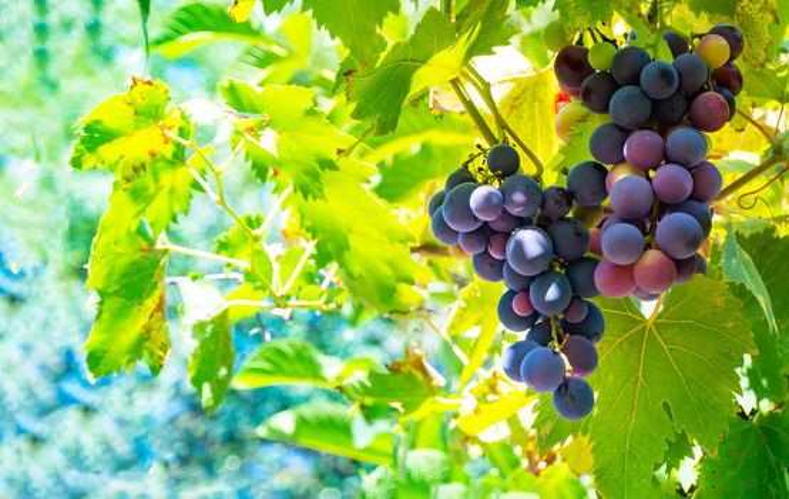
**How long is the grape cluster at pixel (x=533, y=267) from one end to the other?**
4 in

